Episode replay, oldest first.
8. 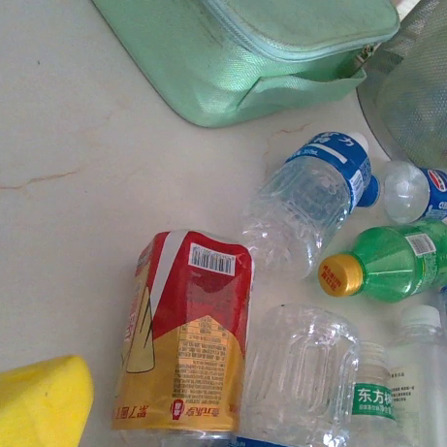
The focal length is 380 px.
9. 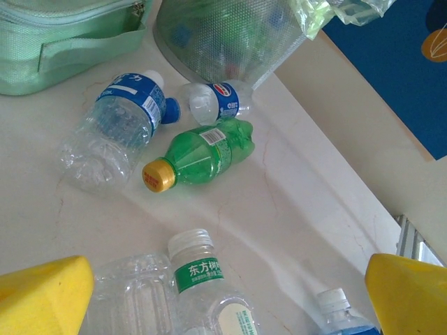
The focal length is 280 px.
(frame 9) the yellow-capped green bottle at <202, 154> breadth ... 6 centimeters.
